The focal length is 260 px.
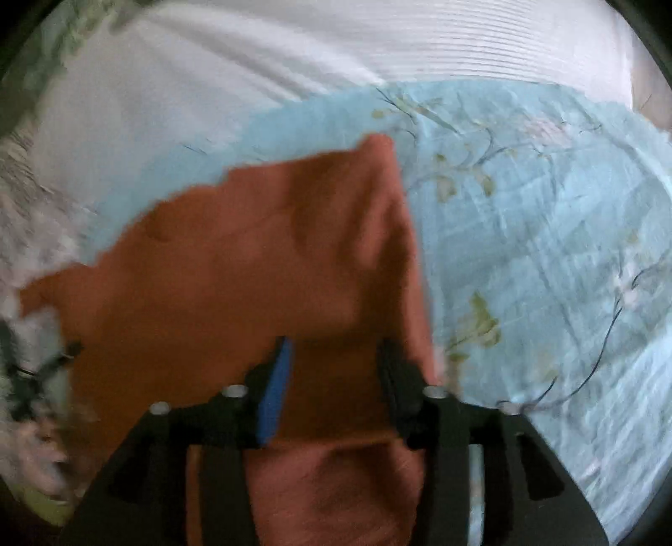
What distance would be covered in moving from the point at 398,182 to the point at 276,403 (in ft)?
0.549

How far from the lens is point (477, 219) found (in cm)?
15.8

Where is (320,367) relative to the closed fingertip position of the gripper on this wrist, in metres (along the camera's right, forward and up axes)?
(-0.008, 0.012, -0.015)

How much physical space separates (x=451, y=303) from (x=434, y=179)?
10.4cm

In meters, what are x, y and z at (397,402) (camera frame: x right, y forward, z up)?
(0.021, 0.074, -0.040)

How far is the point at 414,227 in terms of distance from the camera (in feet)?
0.566

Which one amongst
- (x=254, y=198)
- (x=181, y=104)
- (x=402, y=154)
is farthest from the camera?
(x=181, y=104)

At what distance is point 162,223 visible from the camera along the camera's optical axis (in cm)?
26.3

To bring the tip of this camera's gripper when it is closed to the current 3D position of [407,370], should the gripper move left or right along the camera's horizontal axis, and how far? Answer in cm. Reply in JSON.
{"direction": "right", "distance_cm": 2.7}

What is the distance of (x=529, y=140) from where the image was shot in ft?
0.558

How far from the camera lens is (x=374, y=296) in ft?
0.524

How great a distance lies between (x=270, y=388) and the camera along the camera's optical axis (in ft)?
0.268

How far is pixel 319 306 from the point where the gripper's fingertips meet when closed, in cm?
4.7

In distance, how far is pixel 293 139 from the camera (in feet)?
0.951

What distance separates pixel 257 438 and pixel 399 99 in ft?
1.175

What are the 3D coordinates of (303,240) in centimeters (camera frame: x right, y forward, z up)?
(-2.3, 20.3, 2.9)

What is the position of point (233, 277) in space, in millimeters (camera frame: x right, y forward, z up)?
(-85, 210, 0)

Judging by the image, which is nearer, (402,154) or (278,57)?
(402,154)

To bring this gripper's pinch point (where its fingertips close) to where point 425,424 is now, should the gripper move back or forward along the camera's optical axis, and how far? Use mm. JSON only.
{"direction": "back", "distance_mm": 60}

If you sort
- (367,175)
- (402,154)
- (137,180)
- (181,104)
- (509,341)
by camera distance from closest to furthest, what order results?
1. (509,341)
2. (367,175)
3. (402,154)
4. (181,104)
5. (137,180)

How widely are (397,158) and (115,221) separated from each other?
0.544m

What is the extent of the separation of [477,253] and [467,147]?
0.373 feet

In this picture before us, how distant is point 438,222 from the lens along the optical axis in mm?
169

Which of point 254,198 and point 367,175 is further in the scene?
point 254,198

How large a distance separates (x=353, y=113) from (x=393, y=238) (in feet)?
0.687

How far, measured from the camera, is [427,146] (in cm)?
20.7

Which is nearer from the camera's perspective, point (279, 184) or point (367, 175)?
point (367, 175)
